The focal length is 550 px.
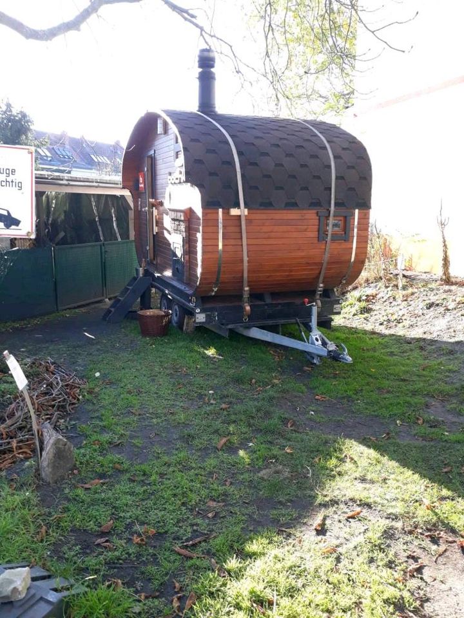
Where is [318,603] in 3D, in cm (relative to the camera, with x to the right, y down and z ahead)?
(51, 175, 325)

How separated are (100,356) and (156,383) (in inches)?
62.9

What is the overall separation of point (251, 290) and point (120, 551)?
5.19m

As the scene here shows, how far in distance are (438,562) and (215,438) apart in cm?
249

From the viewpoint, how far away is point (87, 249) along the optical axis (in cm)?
1288

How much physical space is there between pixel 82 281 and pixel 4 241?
6.76ft

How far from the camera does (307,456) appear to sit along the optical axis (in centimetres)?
520

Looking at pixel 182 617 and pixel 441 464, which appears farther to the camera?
pixel 441 464

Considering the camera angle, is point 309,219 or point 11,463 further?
point 309,219

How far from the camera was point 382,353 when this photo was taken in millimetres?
8742

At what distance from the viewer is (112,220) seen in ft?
48.8

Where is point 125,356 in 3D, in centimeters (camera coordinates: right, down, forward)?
(-165, 74, 845)

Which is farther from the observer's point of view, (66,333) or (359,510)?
(66,333)

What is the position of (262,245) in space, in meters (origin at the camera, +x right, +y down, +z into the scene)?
(0.45, -0.93, 8.00)

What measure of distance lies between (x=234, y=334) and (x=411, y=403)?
12.6 ft

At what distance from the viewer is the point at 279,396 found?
6.88 m

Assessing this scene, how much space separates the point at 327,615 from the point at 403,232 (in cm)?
1222

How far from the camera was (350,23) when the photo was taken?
8.38 metres

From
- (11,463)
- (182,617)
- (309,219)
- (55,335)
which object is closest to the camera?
(182,617)

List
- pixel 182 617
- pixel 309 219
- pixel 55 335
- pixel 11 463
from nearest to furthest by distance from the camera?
pixel 182 617 → pixel 11 463 → pixel 309 219 → pixel 55 335

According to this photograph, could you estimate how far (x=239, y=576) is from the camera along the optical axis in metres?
3.48

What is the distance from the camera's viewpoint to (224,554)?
146 inches

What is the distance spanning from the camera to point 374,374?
7.68 m
